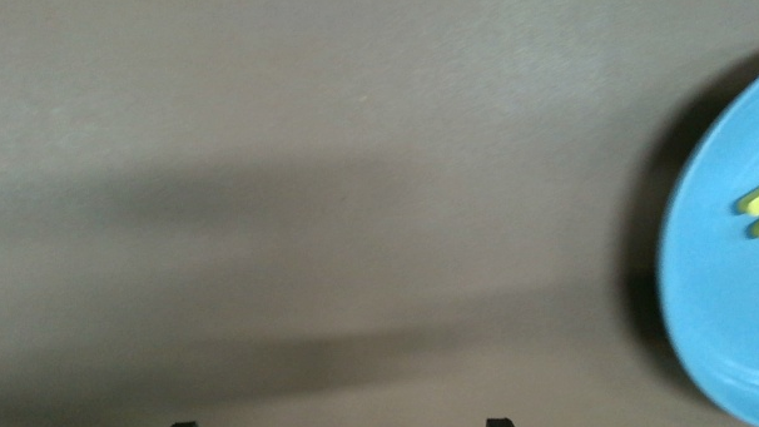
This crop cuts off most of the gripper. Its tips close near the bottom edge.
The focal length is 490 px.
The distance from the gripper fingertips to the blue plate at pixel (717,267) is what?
20.0 cm
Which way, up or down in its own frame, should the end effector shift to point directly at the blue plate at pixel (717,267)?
up
